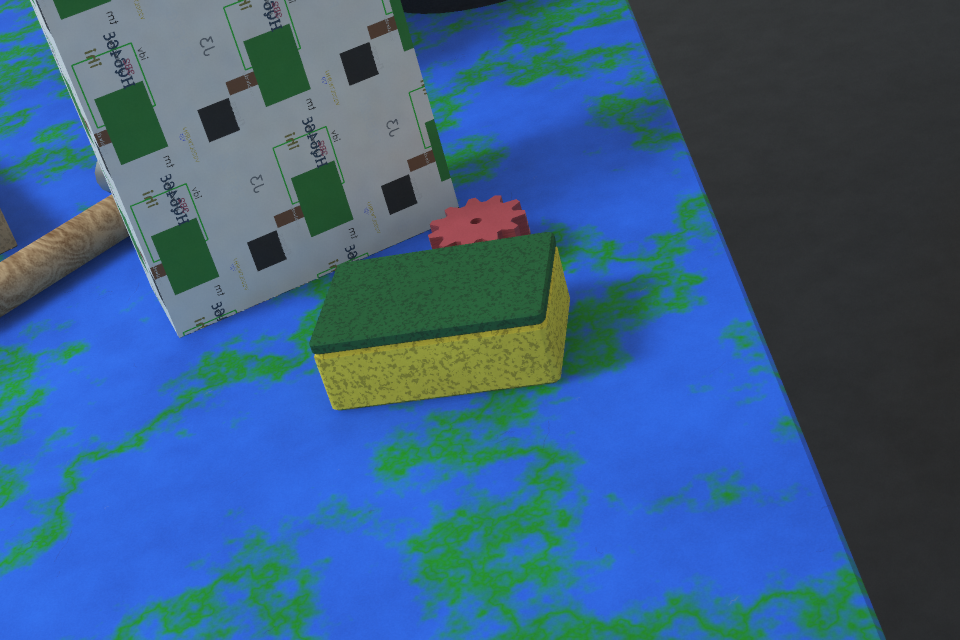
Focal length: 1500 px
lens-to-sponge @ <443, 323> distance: 0.613 metres
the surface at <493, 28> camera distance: 0.970 metres
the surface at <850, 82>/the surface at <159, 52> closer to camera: the surface at <159, 52>
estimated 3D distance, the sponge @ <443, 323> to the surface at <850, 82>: 1.971 metres
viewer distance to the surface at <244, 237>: 0.721 metres
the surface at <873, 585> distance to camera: 1.511 metres
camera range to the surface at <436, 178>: 0.750 metres
